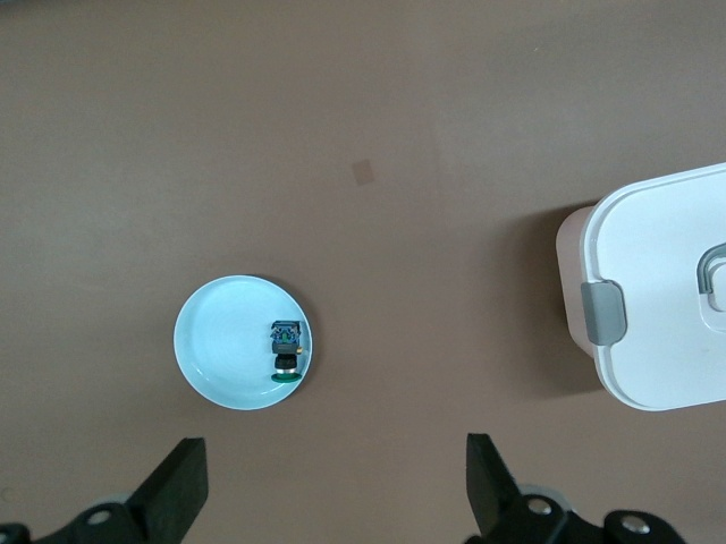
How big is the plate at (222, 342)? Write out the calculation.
Real size ≈ 18.2 cm
Opposite edges: (174, 342), (312, 342)
Size in the image = 312 - 174 = 138 px
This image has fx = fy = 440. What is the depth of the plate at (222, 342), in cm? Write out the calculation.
Distance from the camera = focal length · real size / size in the image = 440 · 18.2 / 138 = 58.0 cm
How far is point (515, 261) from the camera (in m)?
0.580
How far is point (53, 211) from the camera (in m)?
0.576
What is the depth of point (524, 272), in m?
0.581
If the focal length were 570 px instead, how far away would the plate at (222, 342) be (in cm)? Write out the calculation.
Distance from the camera = focal length · real size / size in the image = 570 · 18.2 / 138 = 75.2 cm
